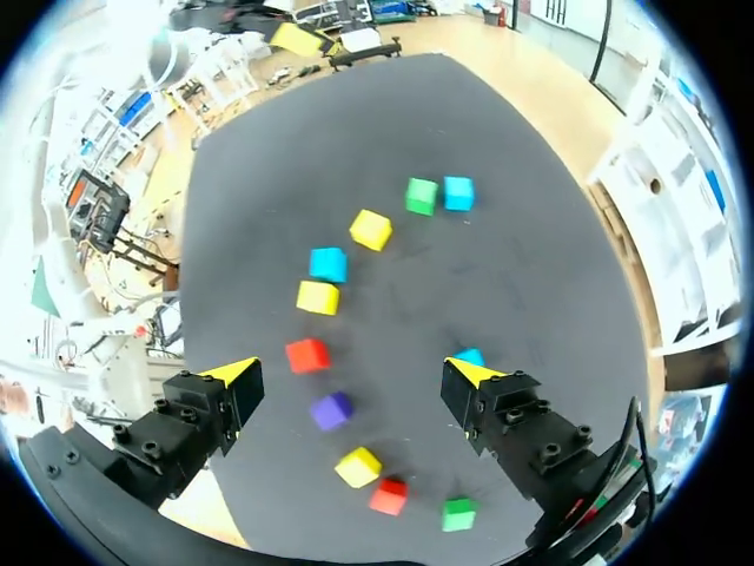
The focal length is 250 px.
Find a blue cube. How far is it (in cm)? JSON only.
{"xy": [328, 265], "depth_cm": 26.6}
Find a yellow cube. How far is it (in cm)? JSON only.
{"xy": [370, 229], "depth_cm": 27.0}
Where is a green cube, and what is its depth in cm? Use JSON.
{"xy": [422, 191], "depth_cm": 27.3}
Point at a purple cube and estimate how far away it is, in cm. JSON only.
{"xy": [331, 412], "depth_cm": 21.8}
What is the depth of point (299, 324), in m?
0.284
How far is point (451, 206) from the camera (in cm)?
28.3
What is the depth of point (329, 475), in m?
0.220
